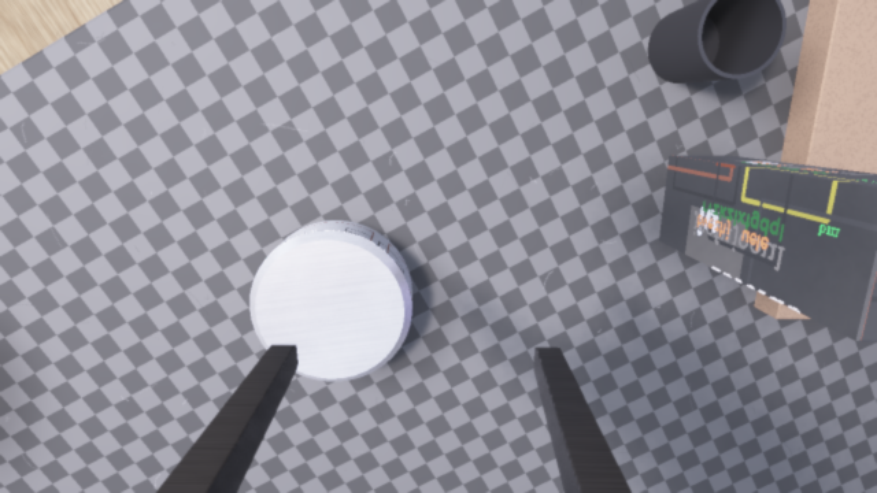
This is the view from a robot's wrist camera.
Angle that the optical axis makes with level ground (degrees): 75 deg
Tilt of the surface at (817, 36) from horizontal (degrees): 90 deg
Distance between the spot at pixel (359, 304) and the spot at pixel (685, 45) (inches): 7.9 inches
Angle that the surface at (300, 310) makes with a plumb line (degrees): 90 deg
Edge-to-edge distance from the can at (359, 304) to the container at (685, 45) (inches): 6.7 inches
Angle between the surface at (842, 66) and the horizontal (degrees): 0 deg
